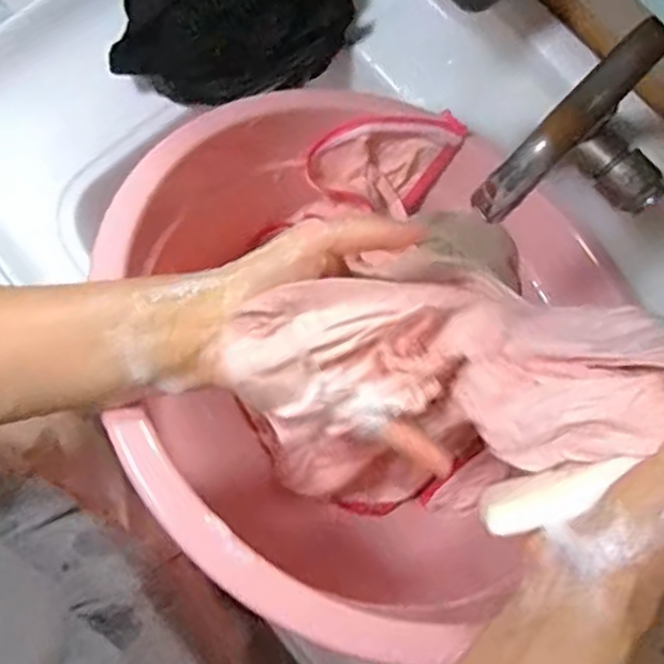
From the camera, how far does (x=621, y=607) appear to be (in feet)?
0.99

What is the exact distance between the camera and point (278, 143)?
22.03 inches

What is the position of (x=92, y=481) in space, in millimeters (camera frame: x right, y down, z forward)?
(-159, 98, 470)

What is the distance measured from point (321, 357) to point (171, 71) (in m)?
0.34

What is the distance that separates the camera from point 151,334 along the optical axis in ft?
1.20

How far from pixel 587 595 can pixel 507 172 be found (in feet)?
0.68

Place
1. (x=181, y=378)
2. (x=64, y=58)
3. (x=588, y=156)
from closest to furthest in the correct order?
(x=181, y=378)
(x=588, y=156)
(x=64, y=58)

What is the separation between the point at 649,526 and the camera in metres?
0.31

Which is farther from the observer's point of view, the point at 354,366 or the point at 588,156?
the point at 588,156

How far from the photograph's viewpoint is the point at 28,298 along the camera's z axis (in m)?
0.35

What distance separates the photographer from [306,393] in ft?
1.26

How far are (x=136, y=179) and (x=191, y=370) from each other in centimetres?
17.2

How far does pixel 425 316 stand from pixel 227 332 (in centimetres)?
11.5

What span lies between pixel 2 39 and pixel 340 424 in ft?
1.53

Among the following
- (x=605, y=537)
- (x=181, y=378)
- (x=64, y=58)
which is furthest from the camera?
(x=64, y=58)

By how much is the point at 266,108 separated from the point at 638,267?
0.34 m

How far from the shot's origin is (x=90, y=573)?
16.01 inches

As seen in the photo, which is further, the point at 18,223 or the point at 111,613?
the point at 18,223

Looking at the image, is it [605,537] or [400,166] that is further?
[400,166]

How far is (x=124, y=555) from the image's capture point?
42.8 cm

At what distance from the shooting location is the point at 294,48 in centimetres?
59.6

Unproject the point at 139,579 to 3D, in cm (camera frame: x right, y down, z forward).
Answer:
(-11.3, 14.4, 42.1)

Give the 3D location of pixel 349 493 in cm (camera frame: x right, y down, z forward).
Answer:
(1.3, 13.2, 59.5)
